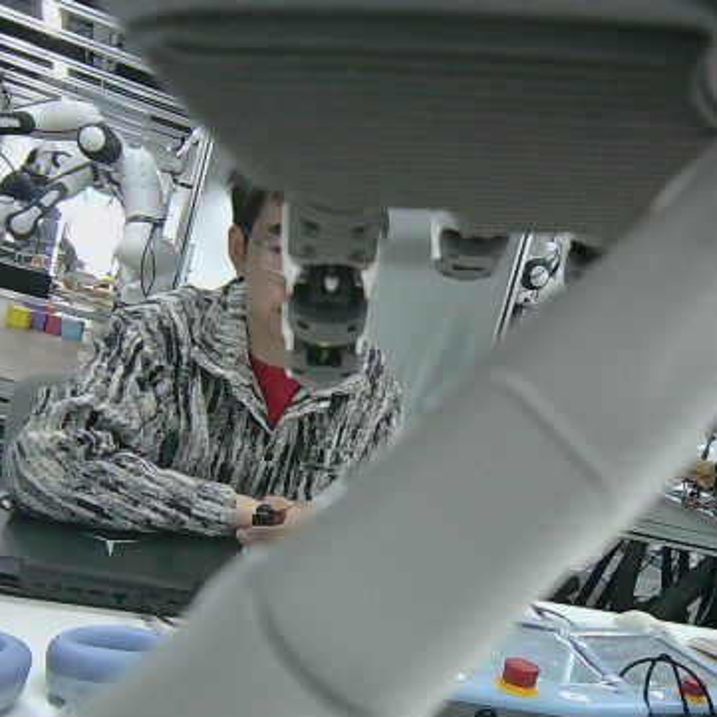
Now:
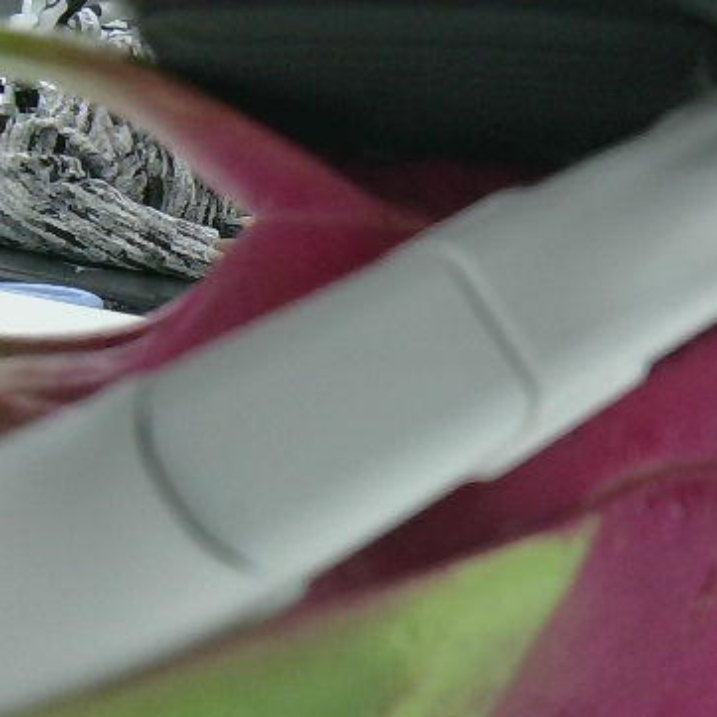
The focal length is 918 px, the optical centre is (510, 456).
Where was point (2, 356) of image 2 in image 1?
out of view
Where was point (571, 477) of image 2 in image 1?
out of view
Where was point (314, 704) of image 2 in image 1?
out of view
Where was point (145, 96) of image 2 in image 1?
out of view
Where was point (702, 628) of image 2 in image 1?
out of view
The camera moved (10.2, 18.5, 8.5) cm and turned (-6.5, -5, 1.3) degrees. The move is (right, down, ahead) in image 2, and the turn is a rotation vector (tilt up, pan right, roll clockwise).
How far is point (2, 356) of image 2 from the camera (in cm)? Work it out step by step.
In image 1: out of view, so can't triangulate
Depth by eye ≈ 9.2 cm
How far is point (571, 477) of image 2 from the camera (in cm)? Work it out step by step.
In image 1: out of view, so can't triangulate
Depth by eye ≈ 7.7 cm
